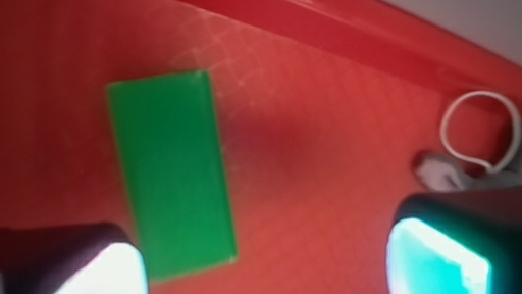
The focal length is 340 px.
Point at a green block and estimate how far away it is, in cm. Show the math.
Position in the image: (171, 174)
Edges: (157, 77), (189, 273)
Apparent size = sqrt((189 - 157)^2 + (273 - 77)^2) = 199 px
Real size: about 6.5 cm
Distance from the camera = focal length * real size / apparent size = 340 * 6.5 / 199 = 11.1 cm
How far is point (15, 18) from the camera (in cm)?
9.4
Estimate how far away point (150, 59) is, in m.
0.107
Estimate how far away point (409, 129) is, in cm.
13.9
